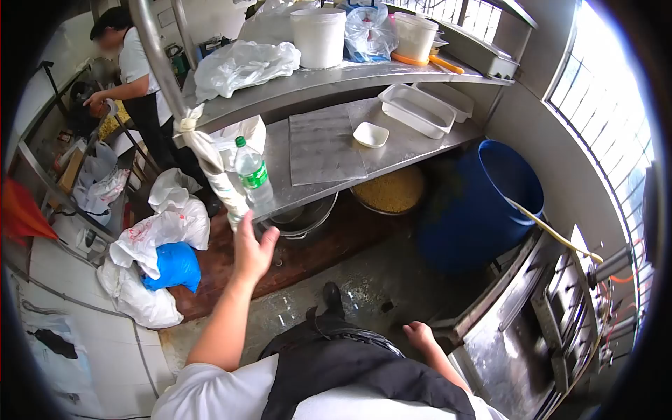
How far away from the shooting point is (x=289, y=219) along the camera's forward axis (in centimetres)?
114.5

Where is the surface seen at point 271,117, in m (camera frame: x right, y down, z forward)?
(-0.310, -0.501, 1.003)

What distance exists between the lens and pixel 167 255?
1010 millimetres

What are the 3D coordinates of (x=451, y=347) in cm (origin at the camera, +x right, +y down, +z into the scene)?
(42.4, 47.2, 56.7)

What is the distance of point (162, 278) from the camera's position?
2.975 ft

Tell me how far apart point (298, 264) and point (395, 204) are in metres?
0.765

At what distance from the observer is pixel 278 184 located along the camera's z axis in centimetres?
83.9

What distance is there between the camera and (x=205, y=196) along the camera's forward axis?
1542 millimetres

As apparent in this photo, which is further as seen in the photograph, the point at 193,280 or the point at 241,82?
the point at 193,280

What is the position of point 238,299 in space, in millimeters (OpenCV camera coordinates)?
(-192, 178, 395)

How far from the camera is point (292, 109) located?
1.020 metres

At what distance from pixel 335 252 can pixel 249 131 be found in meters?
0.992

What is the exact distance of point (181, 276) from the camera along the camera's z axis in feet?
3.640

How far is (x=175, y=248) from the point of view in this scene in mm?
1149

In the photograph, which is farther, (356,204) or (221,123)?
(356,204)

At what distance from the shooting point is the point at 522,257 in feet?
2.302

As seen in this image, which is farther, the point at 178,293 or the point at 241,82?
the point at 178,293

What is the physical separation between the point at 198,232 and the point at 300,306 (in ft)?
2.944

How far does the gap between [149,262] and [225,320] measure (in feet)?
2.644

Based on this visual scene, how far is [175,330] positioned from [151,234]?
1.110m

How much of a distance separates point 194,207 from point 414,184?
1.609 m
